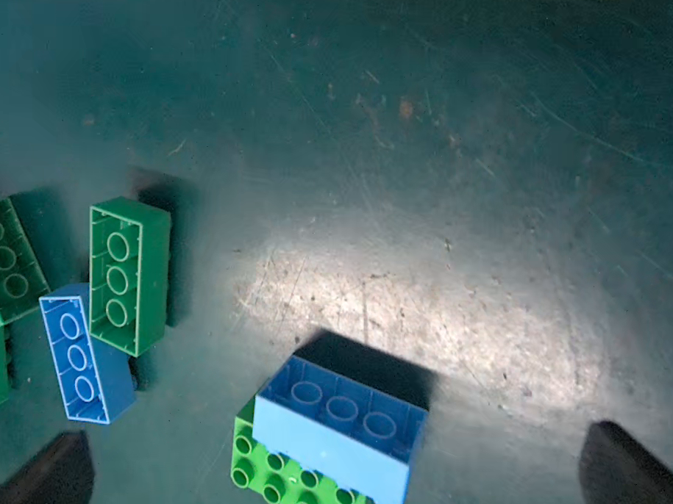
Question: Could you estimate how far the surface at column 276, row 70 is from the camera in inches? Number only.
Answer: 7.6

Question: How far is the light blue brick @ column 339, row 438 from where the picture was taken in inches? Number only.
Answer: 7.6

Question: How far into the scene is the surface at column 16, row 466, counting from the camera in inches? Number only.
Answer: 13.8

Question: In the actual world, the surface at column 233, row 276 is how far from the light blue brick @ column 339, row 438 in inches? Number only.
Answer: 3.2

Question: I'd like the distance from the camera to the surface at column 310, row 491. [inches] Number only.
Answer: 8.7

